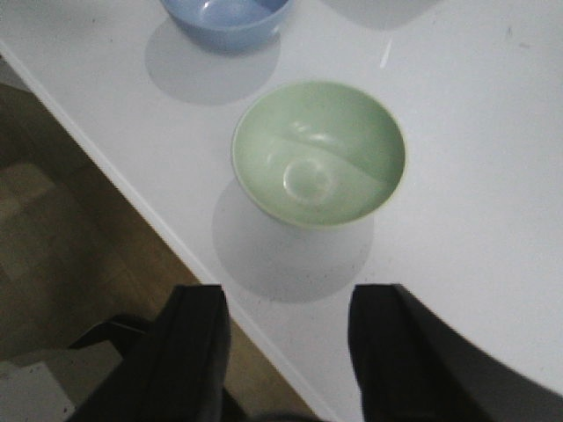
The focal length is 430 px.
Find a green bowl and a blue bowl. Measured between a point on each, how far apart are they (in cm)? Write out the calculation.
Green bowl: pixel (319, 147), depth ≈ 37.7 cm
Blue bowl: pixel (252, 25), depth ≈ 39.0 cm
Gap in the image plane ≈ 12.5 cm
Depth gap = 39.0 - 37.7 = 1.3 cm
Distance = sqrt(gap in the image plane^2 + depth gap^2) = sqrt(12.5^2 + 1.3^2) = 12.6 cm
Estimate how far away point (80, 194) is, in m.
1.31
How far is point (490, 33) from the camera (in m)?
0.46
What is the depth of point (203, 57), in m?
0.45
